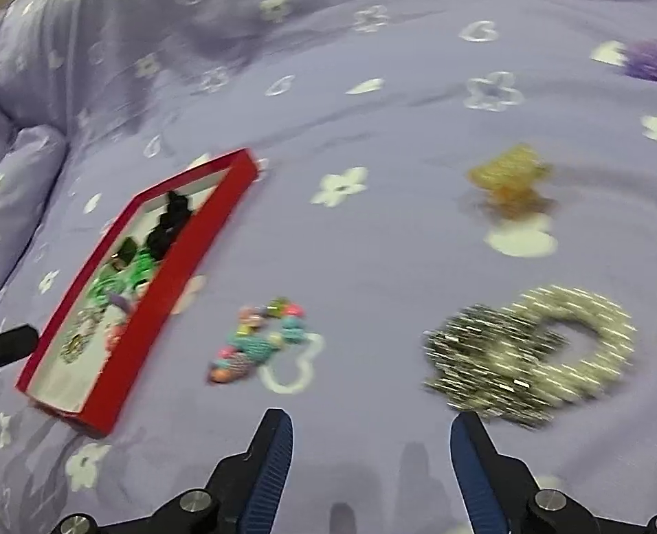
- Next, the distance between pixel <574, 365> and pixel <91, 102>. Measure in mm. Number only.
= 873
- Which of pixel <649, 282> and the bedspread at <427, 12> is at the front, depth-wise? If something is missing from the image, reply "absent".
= pixel <649, 282>
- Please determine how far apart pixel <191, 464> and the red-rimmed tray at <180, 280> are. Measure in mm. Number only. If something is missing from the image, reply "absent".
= 165
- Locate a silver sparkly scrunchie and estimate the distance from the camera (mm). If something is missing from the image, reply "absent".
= <537, 352>, 157 millimeters
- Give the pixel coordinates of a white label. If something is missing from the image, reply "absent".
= absent
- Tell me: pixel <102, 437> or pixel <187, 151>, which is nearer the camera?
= pixel <102, 437>
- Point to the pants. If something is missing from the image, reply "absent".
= absent
